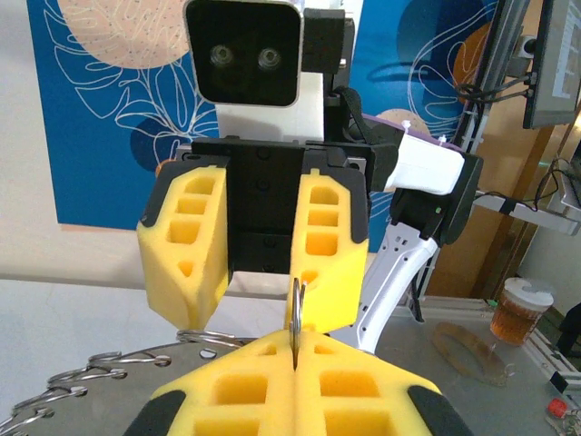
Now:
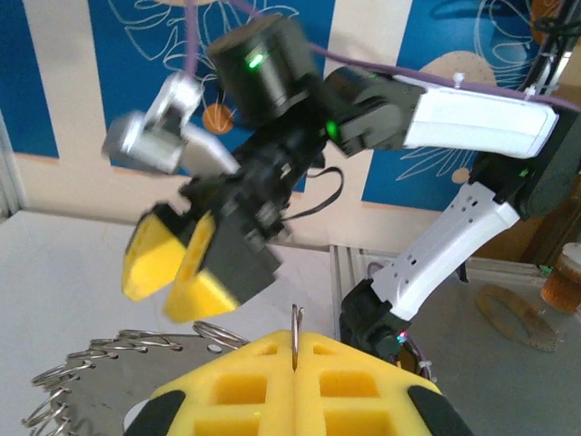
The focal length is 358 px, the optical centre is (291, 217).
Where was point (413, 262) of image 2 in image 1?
[364, 308]
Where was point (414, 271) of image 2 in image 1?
[368, 316]
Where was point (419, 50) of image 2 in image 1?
hidden
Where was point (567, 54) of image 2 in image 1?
[486, 112]
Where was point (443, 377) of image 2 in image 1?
hidden
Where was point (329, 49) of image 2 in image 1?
hidden
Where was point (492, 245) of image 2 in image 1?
[442, 283]
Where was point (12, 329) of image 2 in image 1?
out of view
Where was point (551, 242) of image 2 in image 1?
[495, 277]
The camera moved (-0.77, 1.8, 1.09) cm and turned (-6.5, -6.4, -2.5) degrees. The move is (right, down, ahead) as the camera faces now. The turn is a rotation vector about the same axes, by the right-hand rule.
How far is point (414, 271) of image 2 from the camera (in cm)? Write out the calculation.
Match in image 1: (368, 316)
Lens distortion: small
Without the rotation = (368, 316) rotated by (6.5, 6.4, 2.5) degrees = (405, 280)
Shift in x = 405 − 414 = -9 px, too small to triangulate
Estimated depth ≈ 45.6 cm
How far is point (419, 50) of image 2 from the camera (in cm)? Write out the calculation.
Match in image 1: hidden, so can't triangulate
Estimated depth ≈ 61.4 cm
